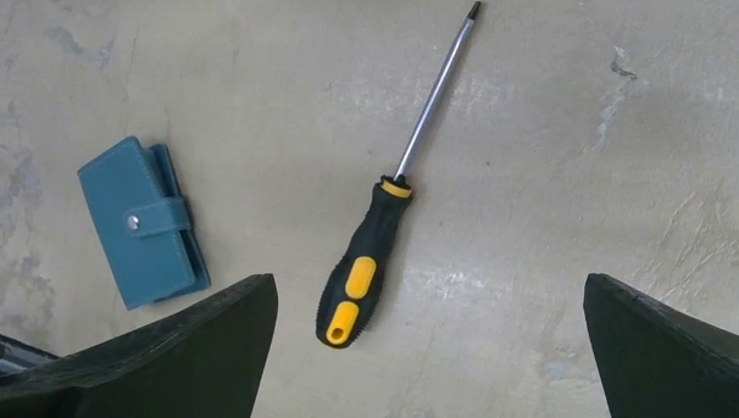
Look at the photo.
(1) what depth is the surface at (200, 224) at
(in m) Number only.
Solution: 0.371
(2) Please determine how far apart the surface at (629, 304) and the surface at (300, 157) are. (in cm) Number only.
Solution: 23.7
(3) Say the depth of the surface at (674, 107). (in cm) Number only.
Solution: 21.5
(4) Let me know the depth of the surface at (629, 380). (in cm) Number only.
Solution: 10.6
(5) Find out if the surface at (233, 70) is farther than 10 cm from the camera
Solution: Yes
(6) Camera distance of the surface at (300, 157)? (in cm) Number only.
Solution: 32.0
